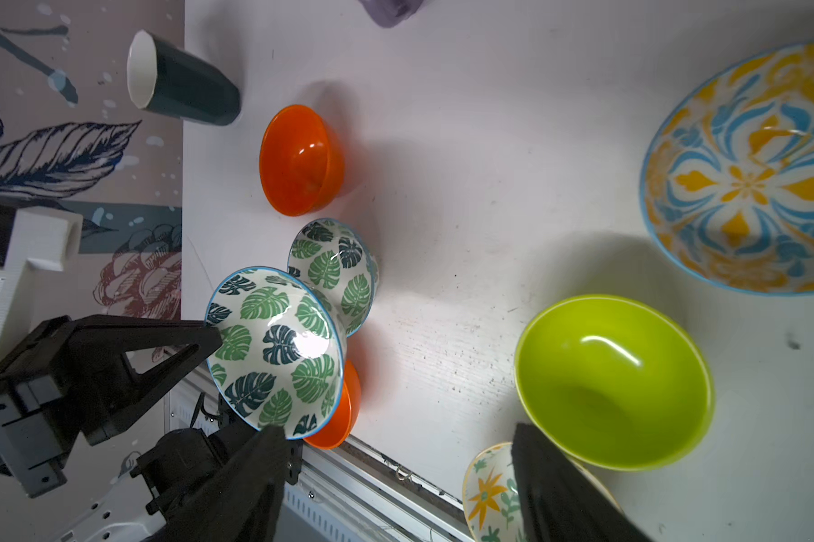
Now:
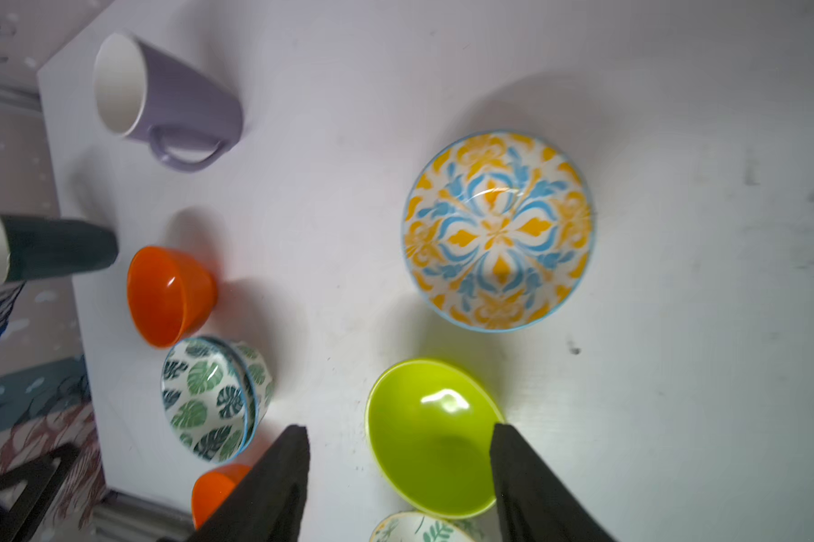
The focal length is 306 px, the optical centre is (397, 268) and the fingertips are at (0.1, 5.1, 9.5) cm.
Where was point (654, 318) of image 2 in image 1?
out of view
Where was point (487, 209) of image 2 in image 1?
[745, 153]
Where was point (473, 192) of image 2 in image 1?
[737, 127]
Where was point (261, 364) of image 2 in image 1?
[374, 262]
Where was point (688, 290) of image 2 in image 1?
out of view
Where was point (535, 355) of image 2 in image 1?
[734, 336]
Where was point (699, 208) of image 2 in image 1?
out of view
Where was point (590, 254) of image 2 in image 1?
out of view
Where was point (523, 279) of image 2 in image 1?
[771, 246]
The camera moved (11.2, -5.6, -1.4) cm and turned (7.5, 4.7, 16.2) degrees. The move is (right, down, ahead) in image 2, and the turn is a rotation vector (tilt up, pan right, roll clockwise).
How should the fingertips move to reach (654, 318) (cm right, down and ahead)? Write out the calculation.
In image 1: out of view, so can't triangulate
Depth: about 21.0 cm
Right of the camera = (x - centre x) * depth / focal length = (654 - 397) * 21.0 / 306 = 17.6 cm
Down from the camera = (y - centre y) * depth / focal length = (318 - 268) * 21.0 / 306 = 3.4 cm
Offset = (right, down, depth) - fingertips = (17.6, 3.4, 21.0) - (0.1, 5.1, 9.5) = (17.5, -1.7, 11.5) cm
Would the fingertips close on that exact spot? no
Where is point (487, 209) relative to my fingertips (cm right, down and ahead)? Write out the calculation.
In image 1: (745, 153)
Lens distortion: small
Without the rotation = (745, 153) rotated by (-7.5, -4.7, -16.2) degrees = (643, 127)
Parallax in x = 643 - 487 = 156 px
Pixels from centre = 643 - 397 = 246 px
Depth = (focal length * move right - pixels from centre * move ahead) / parallax = (306 * 11.2 - 246 * (-1.4)) / 156 = (3427.2 - (-344.4)) / 156 = 3771.6 / 156 = 24.2 cm
Right of the camera: about 7.1 cm
Down from the camera: about -4.4 cm
Offset = (right, down, depth) - fingertips = (7.1, -4.4, 24.2) - (0.1, 5.1, 9.5) = (7.0, -9.5, 14.7) cm
Would the fingertips close on that exact spot? no
